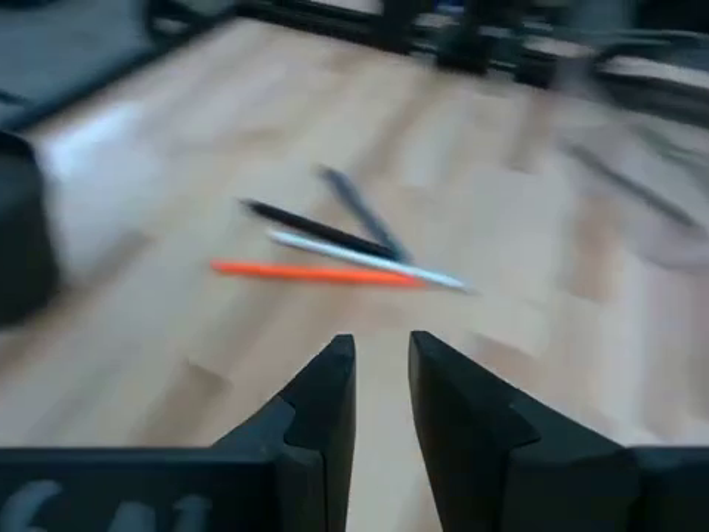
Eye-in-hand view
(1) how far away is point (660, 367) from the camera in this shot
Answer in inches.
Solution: Depth: 13.9 in.
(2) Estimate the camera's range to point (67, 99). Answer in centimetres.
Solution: Point (67, 99) sits about 52.7 cm away.
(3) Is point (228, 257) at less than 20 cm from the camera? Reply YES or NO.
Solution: NO
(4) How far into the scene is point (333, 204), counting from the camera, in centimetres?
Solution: It's 45.3 cm away.
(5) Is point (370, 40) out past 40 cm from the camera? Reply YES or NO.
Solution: YES
